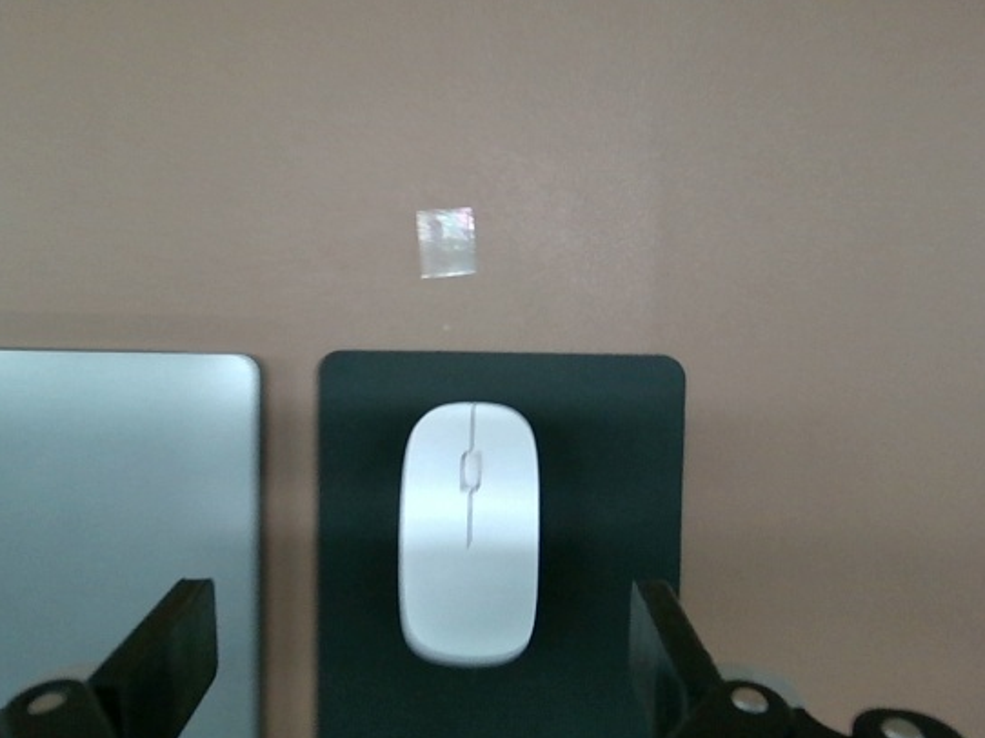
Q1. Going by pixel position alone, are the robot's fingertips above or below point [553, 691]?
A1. The robot's fingertips appear above point [553, 691] in the camera image.

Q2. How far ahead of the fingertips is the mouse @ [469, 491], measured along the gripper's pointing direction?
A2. Looks like 133 millimeters.

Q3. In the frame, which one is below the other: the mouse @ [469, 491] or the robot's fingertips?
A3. In the frame, the robot's fingertips are below the mouse @ [469, 491].

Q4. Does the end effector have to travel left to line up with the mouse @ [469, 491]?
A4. No

